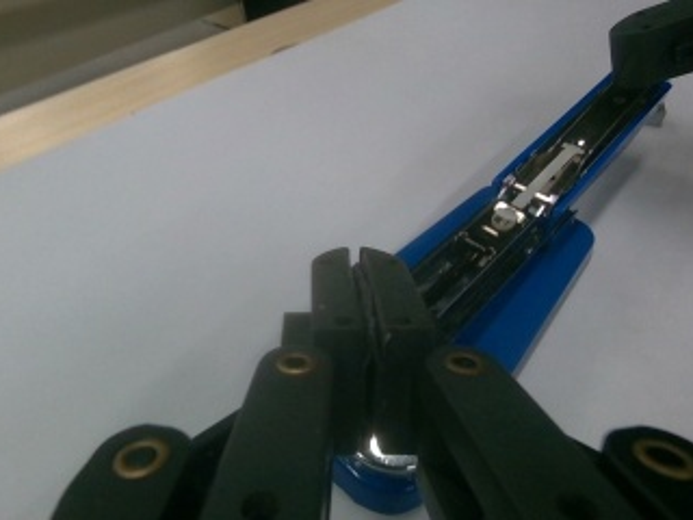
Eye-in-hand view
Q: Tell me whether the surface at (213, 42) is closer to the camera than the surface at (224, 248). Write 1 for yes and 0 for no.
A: 0
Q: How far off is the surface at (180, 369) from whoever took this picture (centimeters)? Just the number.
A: 14.7
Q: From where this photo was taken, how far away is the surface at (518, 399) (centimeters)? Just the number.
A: 6.7
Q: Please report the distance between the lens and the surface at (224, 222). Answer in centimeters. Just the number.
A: 19.6
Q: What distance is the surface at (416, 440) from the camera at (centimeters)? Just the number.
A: 8.2
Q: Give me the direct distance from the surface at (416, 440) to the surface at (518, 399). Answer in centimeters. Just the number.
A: 2.2
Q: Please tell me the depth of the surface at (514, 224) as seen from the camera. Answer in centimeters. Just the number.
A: 15.6
